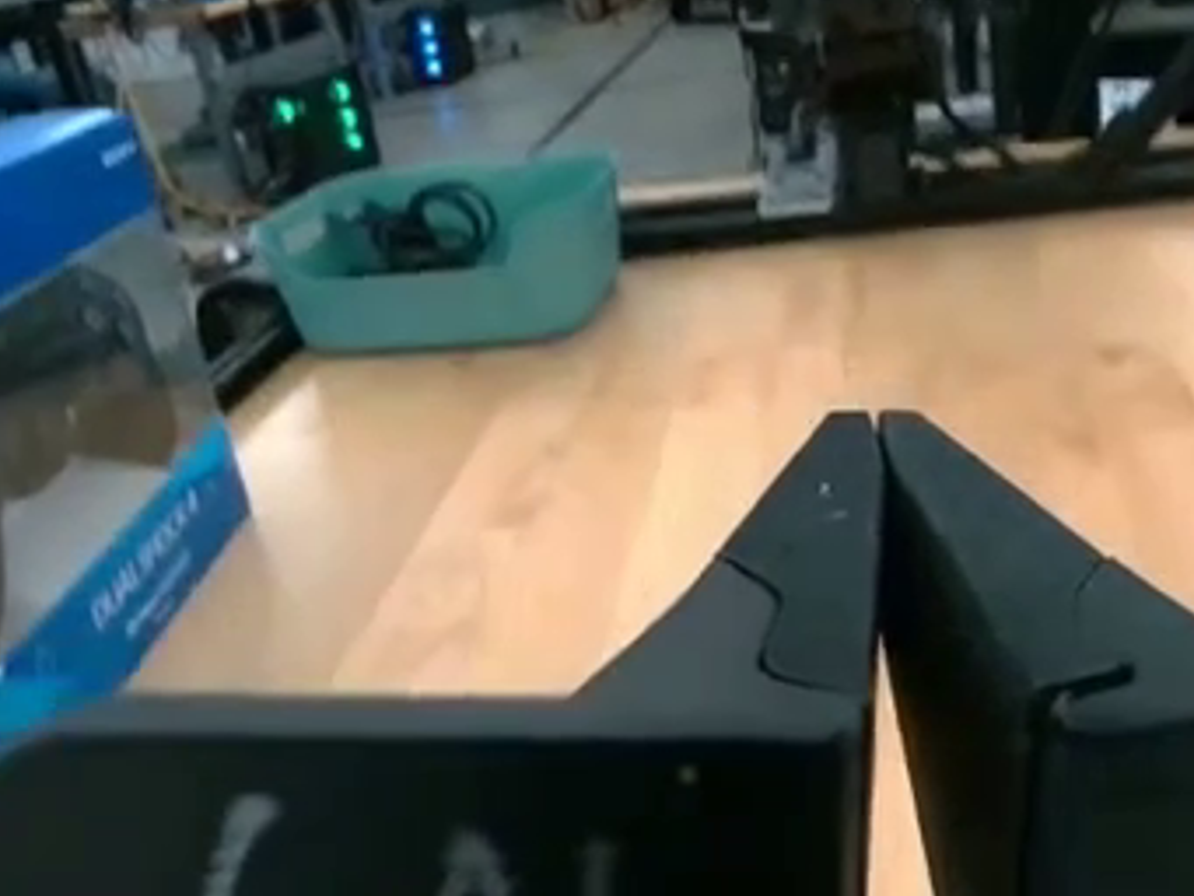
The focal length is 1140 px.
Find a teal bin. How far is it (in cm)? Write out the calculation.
Pixel: (526, 299)
Edges: (268, 267), (618, 246)
Apparent size = √((618 − 268)² + (267 − 246)²) = 351 px
Physical size ≈ 19.9 cm
Depth = focal length × physical size / apparent size = 1140 × 19.9 / 351 = 64.6 cm
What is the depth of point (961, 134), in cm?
76.7
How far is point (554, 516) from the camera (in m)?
0.465
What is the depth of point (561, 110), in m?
5.190
